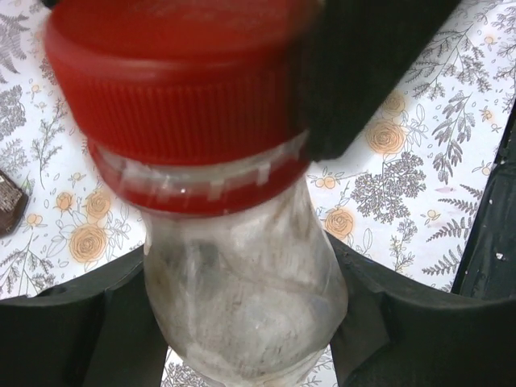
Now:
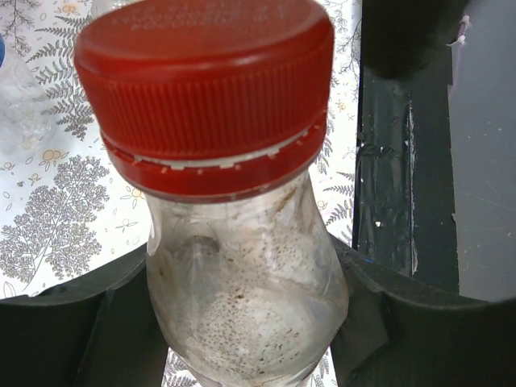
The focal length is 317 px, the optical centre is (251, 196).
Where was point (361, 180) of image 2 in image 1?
[490, 201]
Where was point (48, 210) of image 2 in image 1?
hidden
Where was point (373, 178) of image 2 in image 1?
[507, 203]
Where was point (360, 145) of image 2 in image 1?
[499, 162]
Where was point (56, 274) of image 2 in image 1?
hidden
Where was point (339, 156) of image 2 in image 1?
[469, 168]
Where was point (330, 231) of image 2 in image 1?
[436, 246]
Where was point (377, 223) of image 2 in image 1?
[498, 255]
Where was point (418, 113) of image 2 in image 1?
out of view
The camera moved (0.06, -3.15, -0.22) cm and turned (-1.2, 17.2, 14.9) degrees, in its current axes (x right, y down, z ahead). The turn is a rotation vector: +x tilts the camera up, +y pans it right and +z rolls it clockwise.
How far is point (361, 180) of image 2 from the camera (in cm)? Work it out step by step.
Match in image 1: (490, 201)
Lens distortion: small
With the camera's turn undone = (490, 201) rotated by (1.2, -17.2, -14.9) degrees = (360, 153)
Shift in y = 153 - 180 = -27 px
Pixels from centre = 153 - 196 = -43 px
Depth = (focal length * move down - pixels from centre * move ahead) / shift = (317 * (-3.15) - (-43) * (-0.22)) / (-27) = (-998.55 - 9.46) / (-27) = -1008.01 / (-27) = 37.3 cm
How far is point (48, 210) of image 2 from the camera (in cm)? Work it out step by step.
Match in image 1: hidden, so can't triangulate
Depth ≈ 30.2 cm
